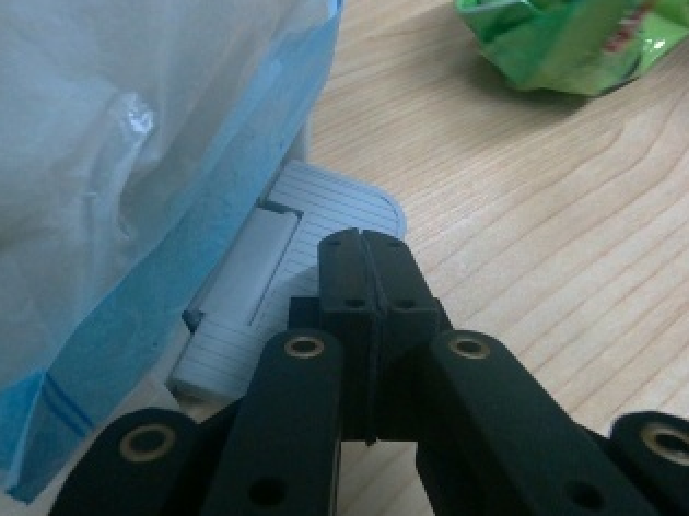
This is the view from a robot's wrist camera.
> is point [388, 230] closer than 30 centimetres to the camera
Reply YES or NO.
YES
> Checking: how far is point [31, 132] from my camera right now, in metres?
0.041 metres
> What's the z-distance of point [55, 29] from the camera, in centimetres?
4.0 centimetres
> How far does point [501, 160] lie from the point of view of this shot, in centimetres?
15.7 centimetres
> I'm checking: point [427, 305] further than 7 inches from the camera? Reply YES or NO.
NO
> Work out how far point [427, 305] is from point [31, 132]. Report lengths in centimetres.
5.8 centimetres
